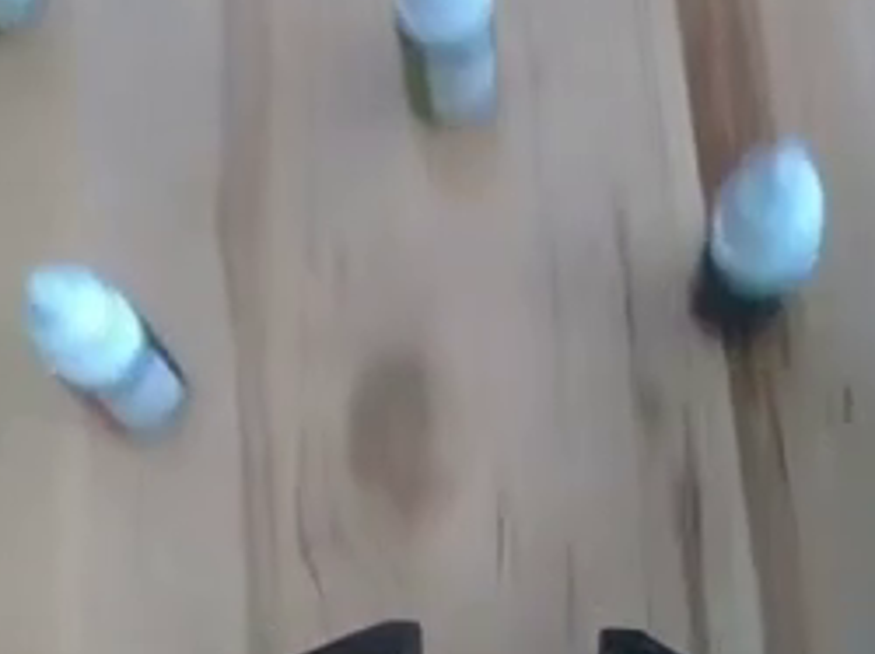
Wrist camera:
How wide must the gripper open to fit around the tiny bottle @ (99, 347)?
around 1.7cm

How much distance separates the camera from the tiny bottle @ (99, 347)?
around 19.3cm

